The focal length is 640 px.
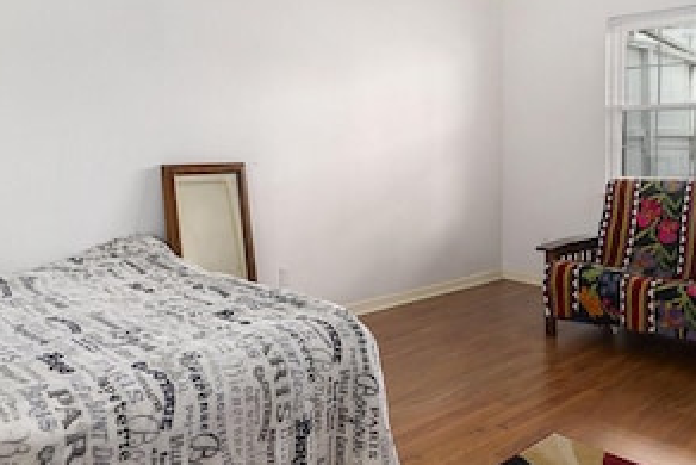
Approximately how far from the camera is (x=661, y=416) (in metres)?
2.97

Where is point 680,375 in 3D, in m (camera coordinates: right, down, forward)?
(1.62, 0.67, 3.46)

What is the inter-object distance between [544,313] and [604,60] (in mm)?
1927

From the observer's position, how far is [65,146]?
2969mm

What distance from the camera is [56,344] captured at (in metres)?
2.06

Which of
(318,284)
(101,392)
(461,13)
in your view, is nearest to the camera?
(101,392)

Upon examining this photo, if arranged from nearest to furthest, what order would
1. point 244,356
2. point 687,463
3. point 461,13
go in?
point 244,356, point 687,463, point 461,13

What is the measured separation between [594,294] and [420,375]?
3.85 feet

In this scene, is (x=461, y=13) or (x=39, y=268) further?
(x=461, y=13)

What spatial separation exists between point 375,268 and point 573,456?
6.89ft

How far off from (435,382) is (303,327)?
1219 millimetres

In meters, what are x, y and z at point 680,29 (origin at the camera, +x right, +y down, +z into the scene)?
(2.30, -1.43, 4.52)

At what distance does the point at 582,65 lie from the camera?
488cm

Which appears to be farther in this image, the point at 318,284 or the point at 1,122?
the point at 318,284

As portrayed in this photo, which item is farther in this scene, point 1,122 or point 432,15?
point 432,15

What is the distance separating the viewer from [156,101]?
3.27 meters

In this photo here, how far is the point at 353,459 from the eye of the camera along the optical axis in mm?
2277

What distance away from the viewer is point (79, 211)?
10.0ft

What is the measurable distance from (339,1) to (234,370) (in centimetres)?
285

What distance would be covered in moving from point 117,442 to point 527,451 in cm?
156

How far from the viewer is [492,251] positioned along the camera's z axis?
216 inches

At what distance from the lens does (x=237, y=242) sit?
3.59 metres

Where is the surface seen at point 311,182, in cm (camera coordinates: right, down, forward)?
(-25, -33, 405)
